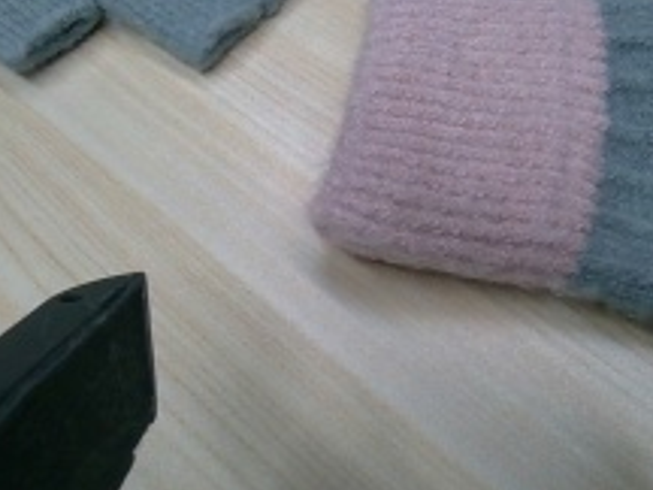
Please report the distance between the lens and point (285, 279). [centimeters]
14.0 cm
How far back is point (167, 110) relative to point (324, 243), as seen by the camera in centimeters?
2.4 cm
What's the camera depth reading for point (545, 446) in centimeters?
11.7 cm
